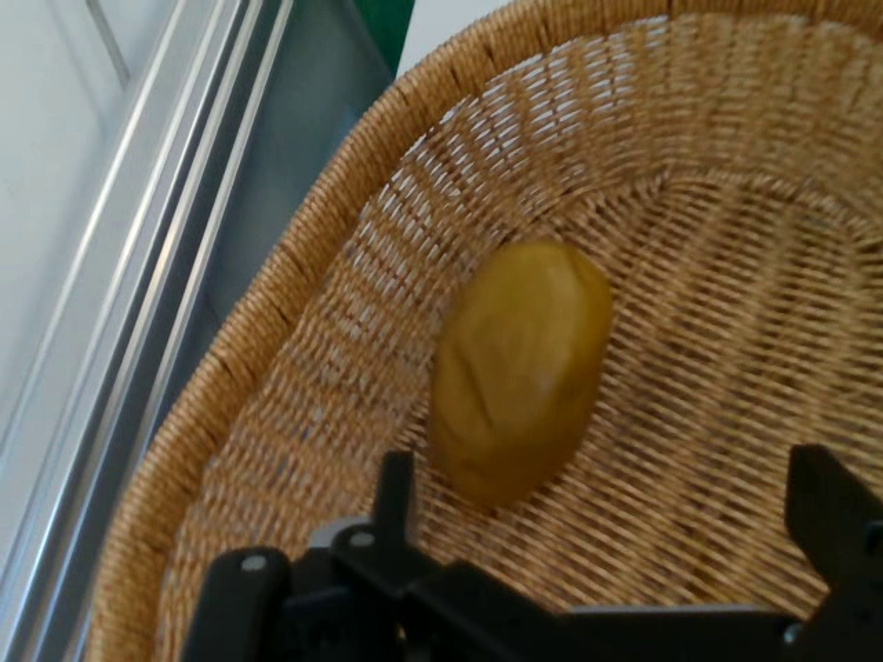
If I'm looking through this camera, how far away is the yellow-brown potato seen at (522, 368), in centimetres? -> In this image, the depth of the yellow-brown potato seen at (522, 368) is roughly 25.7cm.
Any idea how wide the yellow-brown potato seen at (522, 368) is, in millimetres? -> The true width of the yellow-brown potato seen at (522, 368) is 54mm.
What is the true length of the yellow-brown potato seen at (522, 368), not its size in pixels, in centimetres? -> Tip to tip, the yellow-brown potato seen at (522, 368) measures about 9.1cm.
